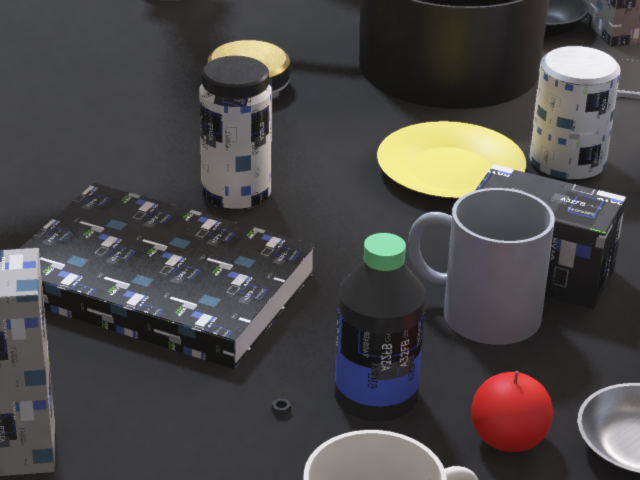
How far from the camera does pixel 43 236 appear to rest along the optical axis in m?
1.31

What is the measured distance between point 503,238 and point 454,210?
74 mm

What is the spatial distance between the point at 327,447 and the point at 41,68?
787mm

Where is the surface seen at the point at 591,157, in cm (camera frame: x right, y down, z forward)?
(25.6, -7.8, 144.6)

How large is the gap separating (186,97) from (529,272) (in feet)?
1.67

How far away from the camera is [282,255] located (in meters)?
1.29

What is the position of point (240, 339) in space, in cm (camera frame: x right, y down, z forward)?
(-6.3, 7.9, 121.1)

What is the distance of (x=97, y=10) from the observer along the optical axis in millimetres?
1748

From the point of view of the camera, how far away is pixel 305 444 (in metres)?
1.14

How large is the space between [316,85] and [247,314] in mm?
450

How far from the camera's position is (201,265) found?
4.193 ft

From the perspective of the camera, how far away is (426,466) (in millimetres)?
971

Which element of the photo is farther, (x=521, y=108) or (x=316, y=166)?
(x=521, y=108)

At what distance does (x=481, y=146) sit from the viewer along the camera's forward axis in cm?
149.5

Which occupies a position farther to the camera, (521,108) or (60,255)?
(521,108)

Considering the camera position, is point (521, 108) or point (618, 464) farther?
point (521, 108)

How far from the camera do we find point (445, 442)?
3.751ft
